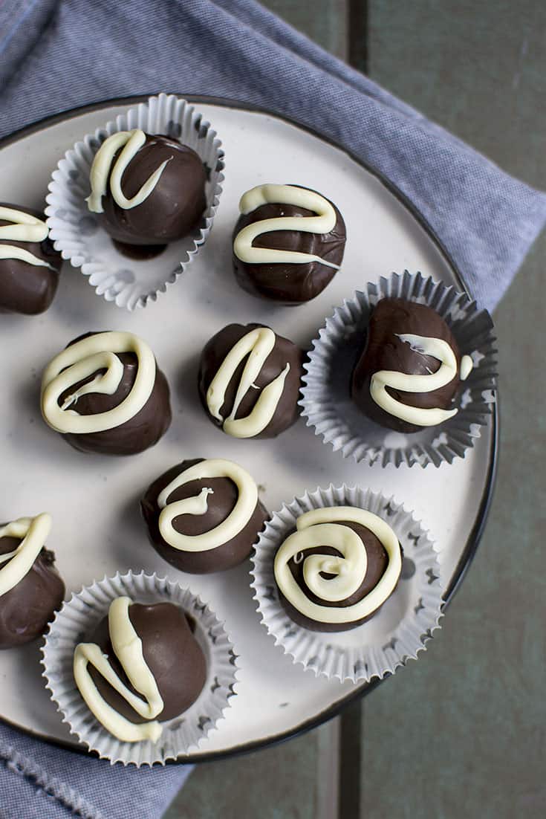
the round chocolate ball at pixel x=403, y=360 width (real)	0.031 m
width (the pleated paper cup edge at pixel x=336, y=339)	0.048 m
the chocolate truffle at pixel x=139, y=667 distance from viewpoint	0.261 m
